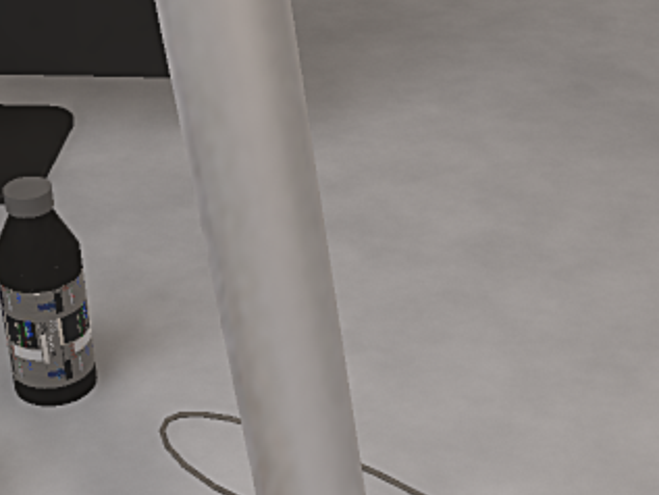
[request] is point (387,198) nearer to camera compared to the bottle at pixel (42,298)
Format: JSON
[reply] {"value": false}
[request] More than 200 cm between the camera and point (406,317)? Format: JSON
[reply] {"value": false}
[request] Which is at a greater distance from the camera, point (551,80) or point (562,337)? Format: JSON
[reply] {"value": "point (551,80)"}
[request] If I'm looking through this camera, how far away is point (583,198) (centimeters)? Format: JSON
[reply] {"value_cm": 121.6}
